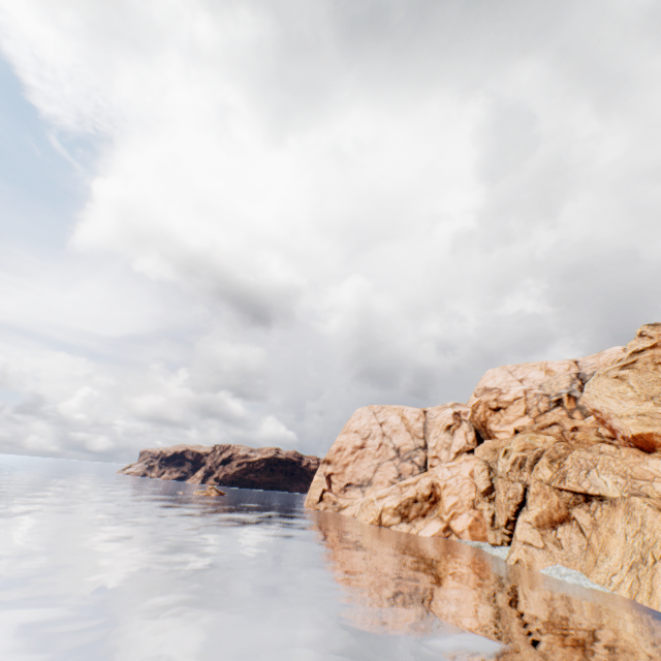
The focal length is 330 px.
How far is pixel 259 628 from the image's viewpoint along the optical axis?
1612cm

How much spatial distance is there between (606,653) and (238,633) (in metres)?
18.6

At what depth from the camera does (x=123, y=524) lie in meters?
38.1

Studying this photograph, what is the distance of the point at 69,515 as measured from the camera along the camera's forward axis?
40.1m

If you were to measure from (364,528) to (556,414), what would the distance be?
125 ft

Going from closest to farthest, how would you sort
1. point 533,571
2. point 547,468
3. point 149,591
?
point 149,591 → point 533,571 → point 547,468

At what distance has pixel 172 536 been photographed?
112 ft

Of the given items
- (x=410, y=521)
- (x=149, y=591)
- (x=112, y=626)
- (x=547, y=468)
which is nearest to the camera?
(x=112, y=626)

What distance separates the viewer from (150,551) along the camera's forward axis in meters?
28.0

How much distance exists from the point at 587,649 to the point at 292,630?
50.1ft

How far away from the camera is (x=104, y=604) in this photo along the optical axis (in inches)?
674

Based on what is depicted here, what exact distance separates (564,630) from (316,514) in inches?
1994

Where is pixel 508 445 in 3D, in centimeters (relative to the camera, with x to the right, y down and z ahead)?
(2520, 1629, 4675)

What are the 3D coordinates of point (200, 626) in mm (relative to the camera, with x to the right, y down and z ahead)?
(-6198, 14150, 15805)

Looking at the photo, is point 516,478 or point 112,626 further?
point 516,478

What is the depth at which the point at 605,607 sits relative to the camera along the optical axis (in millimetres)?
24000

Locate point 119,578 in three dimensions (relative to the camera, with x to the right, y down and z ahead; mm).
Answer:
(-13370, 15724, 20922)

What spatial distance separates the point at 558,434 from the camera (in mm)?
49750

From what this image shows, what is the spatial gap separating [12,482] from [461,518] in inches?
3584

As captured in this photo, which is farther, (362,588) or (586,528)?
(586,528)

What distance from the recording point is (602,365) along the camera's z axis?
67.4 meters

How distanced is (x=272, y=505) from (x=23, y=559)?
5572 cm
